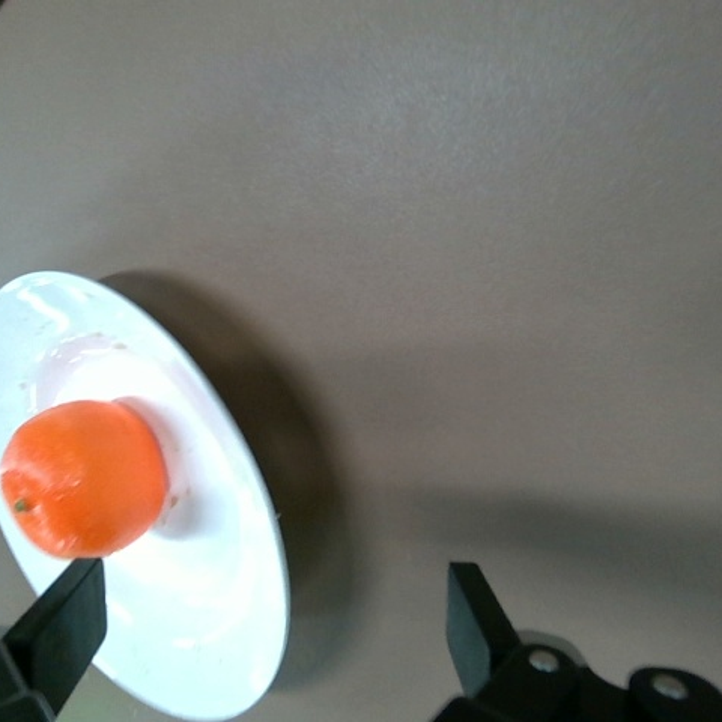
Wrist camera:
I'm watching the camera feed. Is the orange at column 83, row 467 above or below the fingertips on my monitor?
above
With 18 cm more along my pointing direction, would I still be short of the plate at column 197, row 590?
no
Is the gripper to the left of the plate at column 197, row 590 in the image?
no
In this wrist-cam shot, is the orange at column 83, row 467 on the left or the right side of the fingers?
left
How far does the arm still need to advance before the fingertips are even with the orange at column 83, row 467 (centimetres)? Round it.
9 cm
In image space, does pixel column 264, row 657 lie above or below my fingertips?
below
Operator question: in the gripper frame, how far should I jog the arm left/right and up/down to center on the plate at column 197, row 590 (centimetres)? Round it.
left by 5 cm and down by 7 cm
